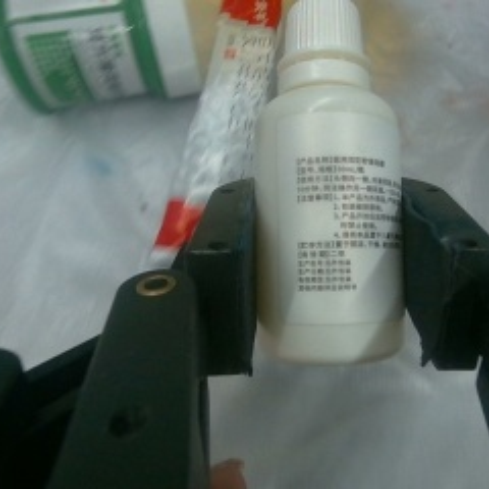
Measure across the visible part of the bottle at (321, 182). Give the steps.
Actual size: about 3.3 cm
Edges: (255, 183), (400, 181)
Size in pixels = sqrt((400 - 255)^2 + (183 - 181)^2) = 145 px
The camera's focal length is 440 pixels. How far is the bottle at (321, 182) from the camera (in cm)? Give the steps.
Distance = focal length * actual size / size in pixels = 440 * 3.3 / 145 = 10.0 cm
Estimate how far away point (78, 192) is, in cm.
14.3
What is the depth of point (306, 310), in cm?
9.4
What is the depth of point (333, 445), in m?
0.12
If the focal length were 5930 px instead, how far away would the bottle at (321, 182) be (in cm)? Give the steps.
Distance = focal length * actual size / size in pixels = 5930 * 3.3 / 145 = 135.0 cm
